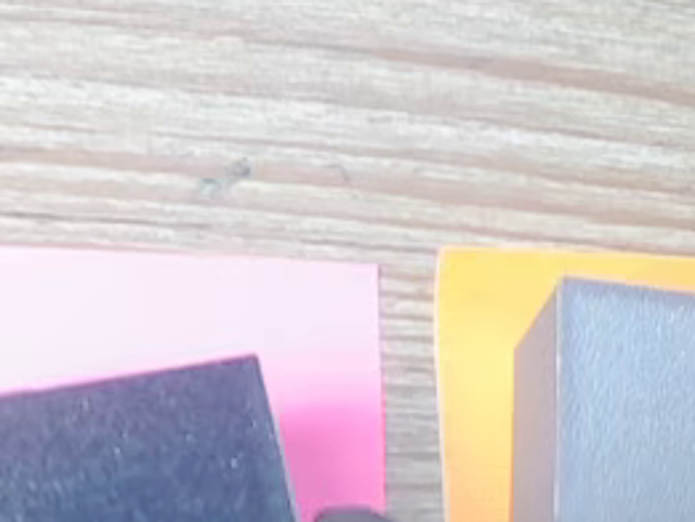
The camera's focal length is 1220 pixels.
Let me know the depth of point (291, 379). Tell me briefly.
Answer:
Its depth is about 245 millimeters.
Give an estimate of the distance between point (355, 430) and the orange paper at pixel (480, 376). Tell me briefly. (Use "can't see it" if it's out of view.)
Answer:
~29 millimeters
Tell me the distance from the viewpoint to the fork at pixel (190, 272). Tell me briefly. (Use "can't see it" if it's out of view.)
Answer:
can't see it
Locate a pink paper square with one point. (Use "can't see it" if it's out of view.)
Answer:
(54, 326)
